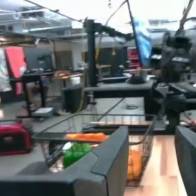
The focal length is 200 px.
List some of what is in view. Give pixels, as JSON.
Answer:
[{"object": "wire basket", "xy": [90, 147]}]

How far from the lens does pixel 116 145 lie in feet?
0.263

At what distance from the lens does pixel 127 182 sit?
0.457 m

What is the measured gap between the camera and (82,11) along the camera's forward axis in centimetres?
355.4

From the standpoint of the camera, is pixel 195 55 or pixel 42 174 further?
pixel 195 55

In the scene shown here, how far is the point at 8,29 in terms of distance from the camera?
4.932 meters

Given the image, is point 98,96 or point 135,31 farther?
point 98,96

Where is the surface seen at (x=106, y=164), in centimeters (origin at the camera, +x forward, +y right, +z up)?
(6.5, 0.3, -2.2)

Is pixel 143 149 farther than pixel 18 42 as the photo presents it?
No

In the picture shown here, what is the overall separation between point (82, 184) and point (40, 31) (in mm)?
5302

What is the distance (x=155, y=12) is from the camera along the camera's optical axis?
12.410 ft

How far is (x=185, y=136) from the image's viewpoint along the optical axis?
0.275 feet

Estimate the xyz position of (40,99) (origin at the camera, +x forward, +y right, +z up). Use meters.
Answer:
(4.179, -1.104, -0.025)

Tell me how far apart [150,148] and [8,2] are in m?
5.118

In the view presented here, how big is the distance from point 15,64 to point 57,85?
2.681ft

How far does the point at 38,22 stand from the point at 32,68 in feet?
5.102

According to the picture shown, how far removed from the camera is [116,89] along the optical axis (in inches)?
44.73

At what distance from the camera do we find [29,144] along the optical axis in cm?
273.9
